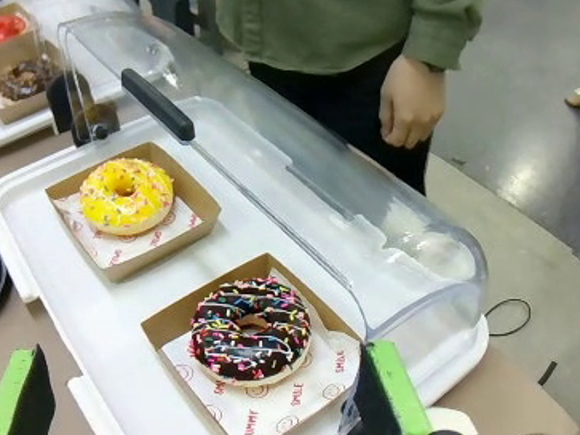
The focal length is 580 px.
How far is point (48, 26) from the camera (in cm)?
59.0
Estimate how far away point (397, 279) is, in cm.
37.8
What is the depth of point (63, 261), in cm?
54.1
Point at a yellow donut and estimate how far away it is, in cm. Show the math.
Location: (128, 194)
Endpoints: (80, 196), (173, 196)
Size in pixels = 173 - 80 = 93 px
Physical size ~ 9.2 cm
Depth = focal length * physical size / size in pixels = 580 * 9.2 / 93 = 57.4 cm
